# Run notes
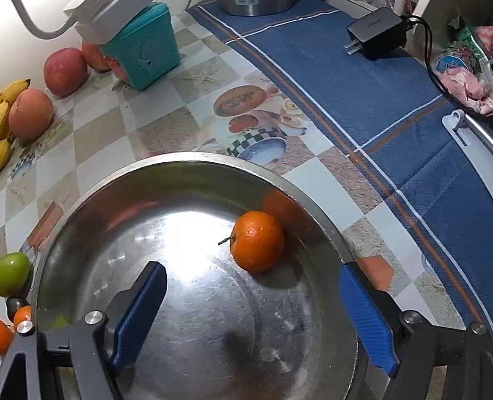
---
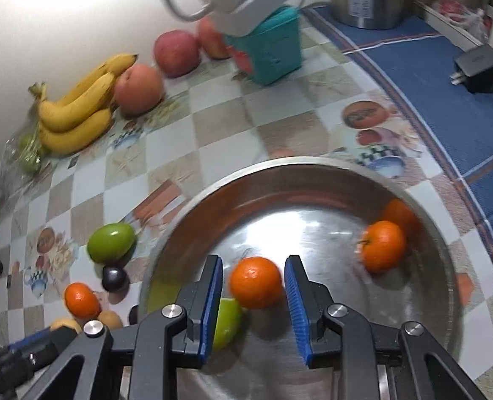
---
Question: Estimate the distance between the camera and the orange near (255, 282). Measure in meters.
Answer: I'd say 0.124 m.

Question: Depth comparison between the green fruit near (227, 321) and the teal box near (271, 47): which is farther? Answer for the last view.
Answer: The teal box is the farther one.

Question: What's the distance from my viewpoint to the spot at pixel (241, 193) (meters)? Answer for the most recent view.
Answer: Depth: 0.214 m.

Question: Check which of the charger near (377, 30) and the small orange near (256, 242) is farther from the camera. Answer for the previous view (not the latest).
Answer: Looks like the charger.

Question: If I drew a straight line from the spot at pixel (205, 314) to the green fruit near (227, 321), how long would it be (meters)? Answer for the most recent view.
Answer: Just about 0.096 m.

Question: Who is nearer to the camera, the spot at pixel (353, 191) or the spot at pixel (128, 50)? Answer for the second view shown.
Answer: It's the spot at pixel (353, 191).

